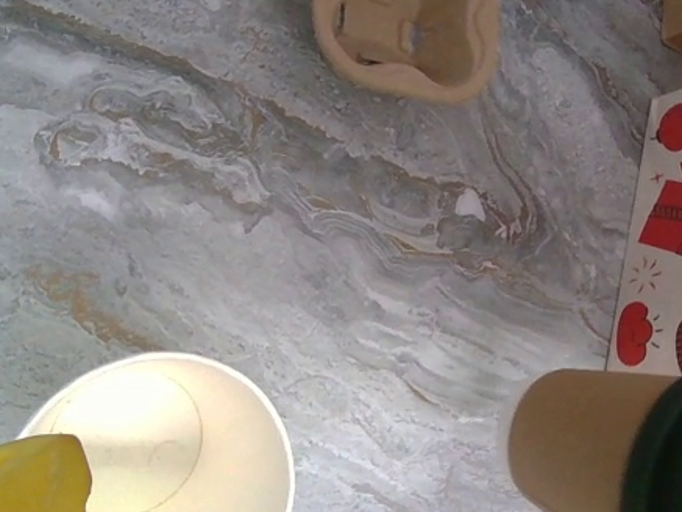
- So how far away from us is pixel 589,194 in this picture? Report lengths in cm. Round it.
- The depth is 40cm.
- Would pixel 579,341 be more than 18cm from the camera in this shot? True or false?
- true
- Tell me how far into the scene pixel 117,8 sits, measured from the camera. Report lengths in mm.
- About 287mm from the camera.
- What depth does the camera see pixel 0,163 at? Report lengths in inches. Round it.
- Around 10in.
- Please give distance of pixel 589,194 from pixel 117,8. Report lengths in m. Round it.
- approx 0.30m
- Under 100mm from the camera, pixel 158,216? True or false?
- false
